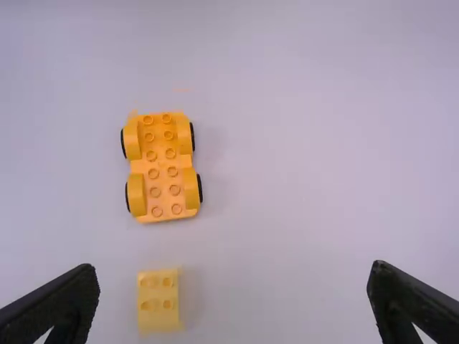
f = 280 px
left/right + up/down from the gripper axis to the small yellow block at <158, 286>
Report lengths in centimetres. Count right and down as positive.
(-5.7, 10.1)

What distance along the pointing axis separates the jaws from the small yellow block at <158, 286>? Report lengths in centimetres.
8.9

